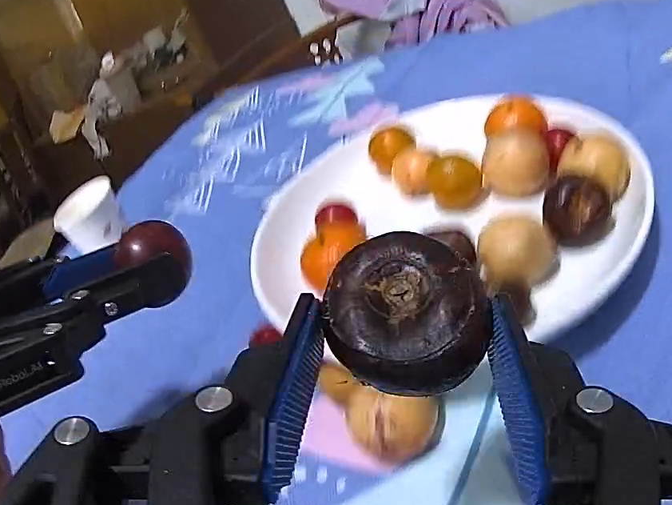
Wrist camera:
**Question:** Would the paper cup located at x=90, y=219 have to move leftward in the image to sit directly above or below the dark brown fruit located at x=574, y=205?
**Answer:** no

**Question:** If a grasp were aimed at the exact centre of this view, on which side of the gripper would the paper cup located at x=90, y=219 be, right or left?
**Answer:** left

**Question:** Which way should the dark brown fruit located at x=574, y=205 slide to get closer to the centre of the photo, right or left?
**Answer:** left

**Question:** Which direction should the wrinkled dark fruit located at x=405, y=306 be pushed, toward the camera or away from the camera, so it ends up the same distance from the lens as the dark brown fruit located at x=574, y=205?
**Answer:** away from the camera

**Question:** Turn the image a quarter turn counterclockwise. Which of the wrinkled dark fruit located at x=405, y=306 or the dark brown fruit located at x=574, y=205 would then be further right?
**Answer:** the wrinkled dark fruit

